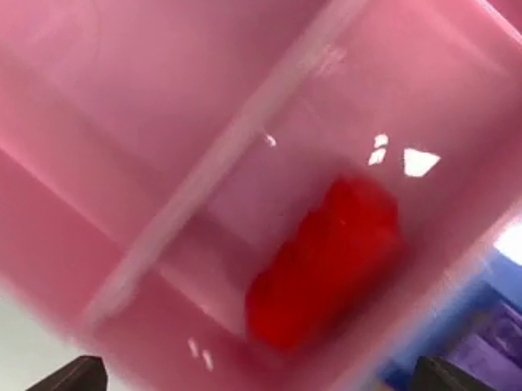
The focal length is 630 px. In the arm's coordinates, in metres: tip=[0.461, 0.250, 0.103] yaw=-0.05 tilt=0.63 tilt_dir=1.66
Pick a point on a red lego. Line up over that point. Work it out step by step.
Red lego: at (322, 259)
Where the gripper would land: (280, 286)
Gap right in the picture ≈ 0.015 m
Gap up in the picture ≈ 0.011 m
Picture right, in the arm's axes = (cos(yaw), sin(yaw)) = (cos(-0.05), sin(-0.05)) = (0.999, -0.050)
Picture up, in the arm's axes = (-sin(yaw), cos(yaw)) = (0.050, 0.999)
Move = gap right × picture right + gap up × picture up = 0.015 × (0.999, -0.050) + 0.011 × (0.050, 0.999) = (0.016, 0.010) m
Target = tip + move = (0.461, 0.250) + (0.016, 0.010) = (0.477, 0.260) m
Length of the move = √(0.016² + 0.010²) = 0.019 m
Lined up before moving (within 0.02 m)? 0.019 < 0.02, so yes
